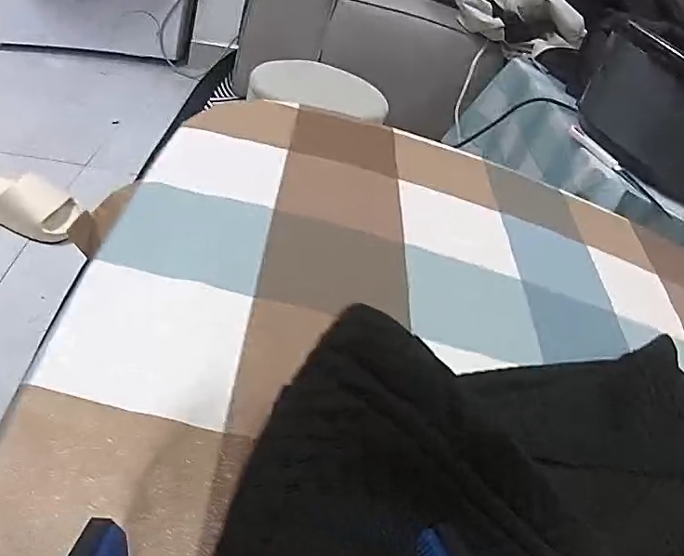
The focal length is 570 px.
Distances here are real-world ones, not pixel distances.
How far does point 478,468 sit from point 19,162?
1.328 metres

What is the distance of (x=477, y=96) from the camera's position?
140.5cm

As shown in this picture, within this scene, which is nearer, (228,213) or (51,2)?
(228,213)

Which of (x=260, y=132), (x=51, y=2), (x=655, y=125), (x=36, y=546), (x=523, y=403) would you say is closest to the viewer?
(x=36, y=546)

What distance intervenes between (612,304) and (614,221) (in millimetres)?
117

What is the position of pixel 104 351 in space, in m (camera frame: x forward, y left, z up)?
(0.174, 0.077, -0.023)

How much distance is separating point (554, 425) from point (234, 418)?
12.1cm

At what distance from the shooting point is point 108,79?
63.14 inches

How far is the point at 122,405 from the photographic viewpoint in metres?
0.160

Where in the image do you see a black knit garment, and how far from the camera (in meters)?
[612,542], 0.169 meters

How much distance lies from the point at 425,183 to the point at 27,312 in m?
0.764

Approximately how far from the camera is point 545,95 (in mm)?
1062

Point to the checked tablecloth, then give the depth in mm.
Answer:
[287, 263], 234 mm

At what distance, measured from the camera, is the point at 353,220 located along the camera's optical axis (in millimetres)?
272

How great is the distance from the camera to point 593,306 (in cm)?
28.2

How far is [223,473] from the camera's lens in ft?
0.506

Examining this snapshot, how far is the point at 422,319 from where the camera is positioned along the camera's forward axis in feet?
0.756

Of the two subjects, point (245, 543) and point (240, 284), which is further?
point (240, 284)

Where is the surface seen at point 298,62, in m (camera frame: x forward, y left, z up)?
(1.309, 0.091, 0.523)
